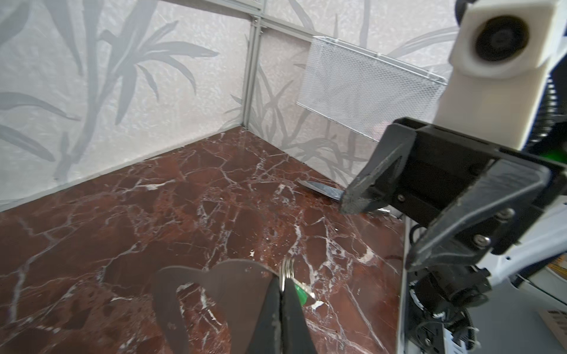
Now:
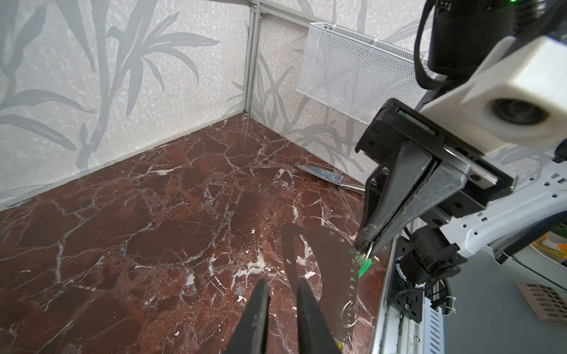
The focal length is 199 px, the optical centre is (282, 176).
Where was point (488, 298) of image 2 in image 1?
[511, 328]
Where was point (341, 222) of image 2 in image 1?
[347, 242]
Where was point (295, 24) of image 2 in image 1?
[296, 39]
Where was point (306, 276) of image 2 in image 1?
[312, 307]
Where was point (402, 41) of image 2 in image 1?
[405, 56]
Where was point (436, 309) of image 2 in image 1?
[458, 343]
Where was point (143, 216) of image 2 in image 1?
[127, 237]
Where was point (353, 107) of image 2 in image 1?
[356, 121]
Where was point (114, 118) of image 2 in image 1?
[101, 127]
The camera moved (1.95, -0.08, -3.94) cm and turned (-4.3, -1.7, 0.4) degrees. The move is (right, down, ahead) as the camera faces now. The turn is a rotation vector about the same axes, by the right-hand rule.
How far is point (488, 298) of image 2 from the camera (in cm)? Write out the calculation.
Match in image 1: (511, 328)
Lens distortion: small, but non-square pixels can throw off triangulation
Estimated depth ~ 49.9 cm
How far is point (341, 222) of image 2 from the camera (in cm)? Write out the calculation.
Match in image 1: (347, 242)
Lens distortion: small
Corrected for the turn = (347, 242) rotated by (4.3, 1.7, -0.4) degrees = (353, 226)
Parallax in x = 353 - 341 = 12 px
Pixels from centre = 353 - 282 = 71 px
Depth = (focal length * move right - pixels from centre * move ahead) / parallax = (199 * 1.95 - 71 * (-3.94)) / 12 = (388.05 - (-279.74)) / 12 = 667.79 / 12 = 55.6 cm
